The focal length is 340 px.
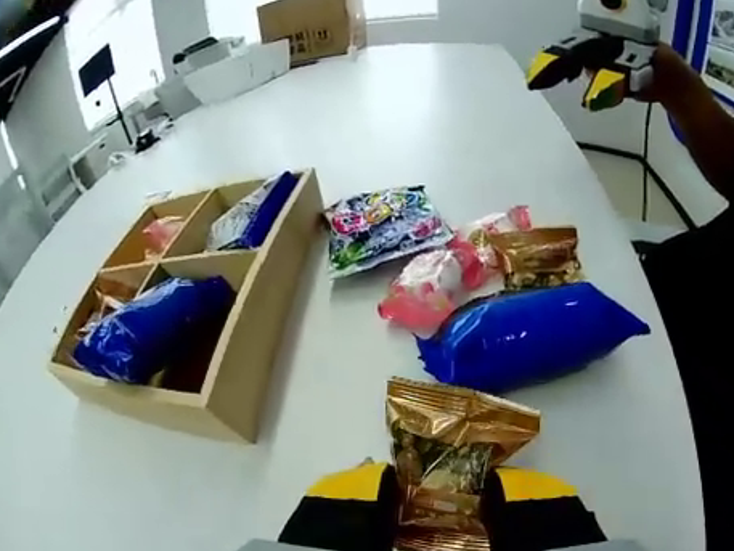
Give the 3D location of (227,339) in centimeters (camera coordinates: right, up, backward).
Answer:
(-6.9, -2.9, -15.2)

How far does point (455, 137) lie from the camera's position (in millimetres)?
388

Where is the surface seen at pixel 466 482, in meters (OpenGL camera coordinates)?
(0.030, -0.067, -0.090)

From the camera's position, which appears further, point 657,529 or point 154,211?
point 154,211

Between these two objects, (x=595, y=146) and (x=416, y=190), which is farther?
(x=595, y=146)

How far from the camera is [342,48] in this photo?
136.9cm

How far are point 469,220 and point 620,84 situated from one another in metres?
0.17

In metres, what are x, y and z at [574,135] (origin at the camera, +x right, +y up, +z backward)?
(1.410, 1.055, -1.931)

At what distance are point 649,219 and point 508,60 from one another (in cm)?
120.8

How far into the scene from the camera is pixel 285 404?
172 millimetres

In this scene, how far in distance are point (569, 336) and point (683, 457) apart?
0.10 meters

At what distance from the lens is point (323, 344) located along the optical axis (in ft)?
0.64

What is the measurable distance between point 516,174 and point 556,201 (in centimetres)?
5.9

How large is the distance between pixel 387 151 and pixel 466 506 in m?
0.36

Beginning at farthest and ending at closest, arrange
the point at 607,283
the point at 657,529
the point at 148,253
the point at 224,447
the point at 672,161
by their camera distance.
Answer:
1. the point at 672,161
2. the point at 148,253
3. the point at 607,283
4. the point at 224,447
5. the point at 657,529

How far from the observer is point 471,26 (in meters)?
1.66

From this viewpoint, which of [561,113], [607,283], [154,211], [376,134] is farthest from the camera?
[561,113]

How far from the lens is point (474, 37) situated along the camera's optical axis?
1.71 m

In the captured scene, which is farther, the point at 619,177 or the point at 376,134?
the point at 619,177

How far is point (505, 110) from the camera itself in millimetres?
463

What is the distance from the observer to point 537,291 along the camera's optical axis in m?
0.15

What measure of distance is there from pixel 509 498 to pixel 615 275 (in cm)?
19.6

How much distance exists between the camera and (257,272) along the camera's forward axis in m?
0.18
